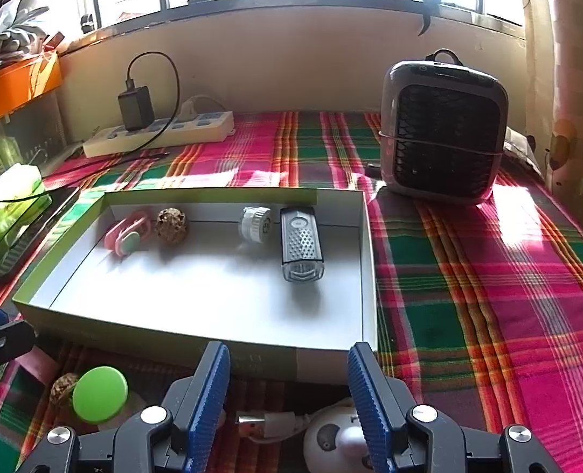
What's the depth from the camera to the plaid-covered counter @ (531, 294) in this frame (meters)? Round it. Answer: 0.20 m
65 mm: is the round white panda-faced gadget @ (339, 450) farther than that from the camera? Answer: yep
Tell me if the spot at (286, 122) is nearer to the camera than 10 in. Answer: nope
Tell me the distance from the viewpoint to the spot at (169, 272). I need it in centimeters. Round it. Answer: 24 cm
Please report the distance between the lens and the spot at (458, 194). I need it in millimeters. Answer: 281 mm
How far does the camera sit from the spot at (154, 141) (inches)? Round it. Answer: 18 in
